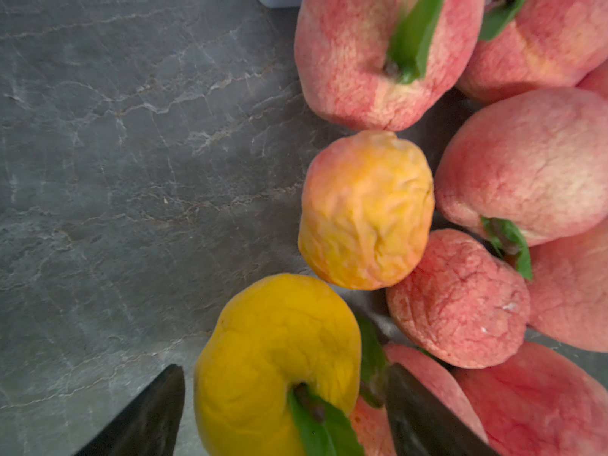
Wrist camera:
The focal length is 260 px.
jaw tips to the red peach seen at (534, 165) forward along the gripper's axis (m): 0.04
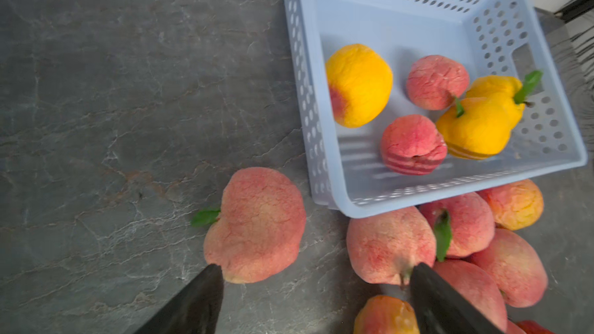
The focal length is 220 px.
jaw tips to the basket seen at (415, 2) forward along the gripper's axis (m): 0.31
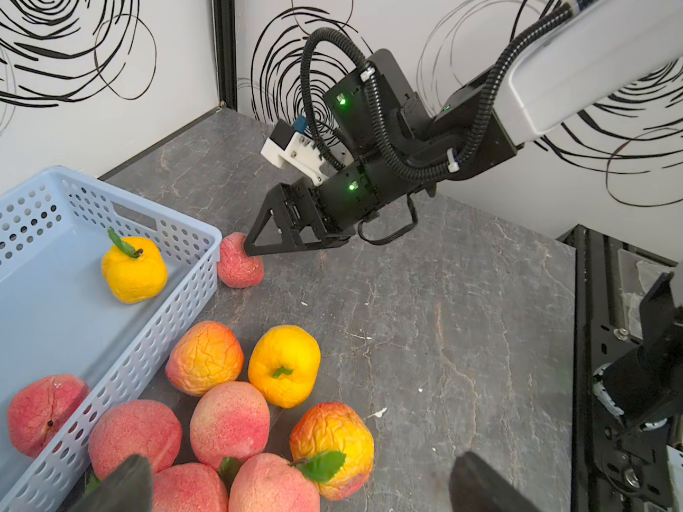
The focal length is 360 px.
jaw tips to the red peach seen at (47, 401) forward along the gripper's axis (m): 0.15
